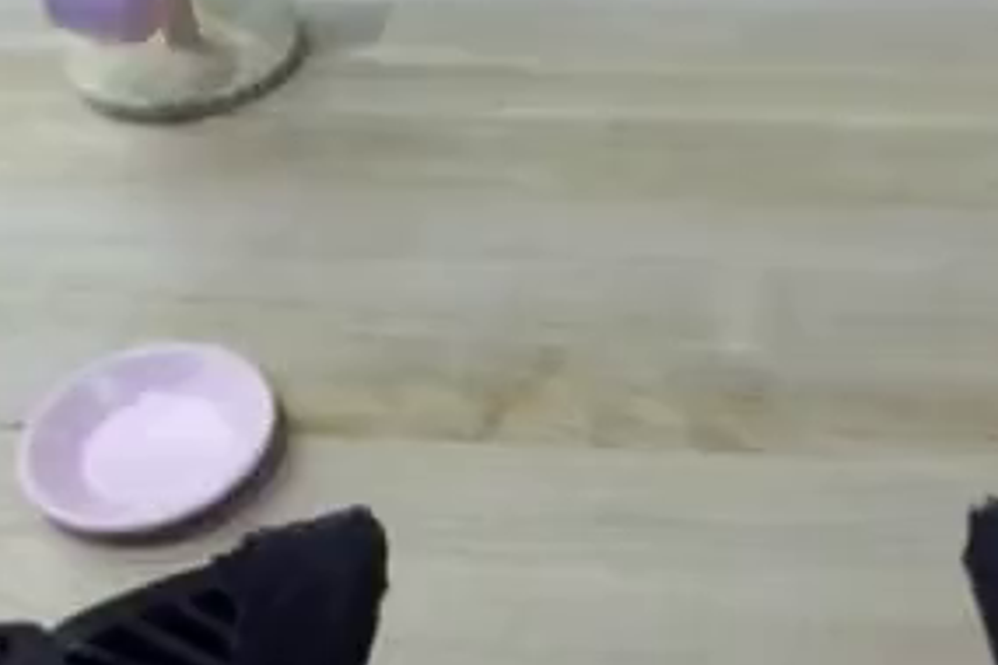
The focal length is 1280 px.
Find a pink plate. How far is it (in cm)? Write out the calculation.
Location: (148, 432)
Opposite edges: (30, 496), (262, 380)
Apparent size = sqrt((262 - 30)^2 + (496 - 380)^2) = 259 px
Actual size ≈ 7.8 cm
Depth = focal length * actual size / apparent size = 1280 * 7.8 / 259 = 38.5 cm
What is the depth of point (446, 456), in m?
0.412
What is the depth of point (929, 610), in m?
0.369
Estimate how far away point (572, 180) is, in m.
0.507
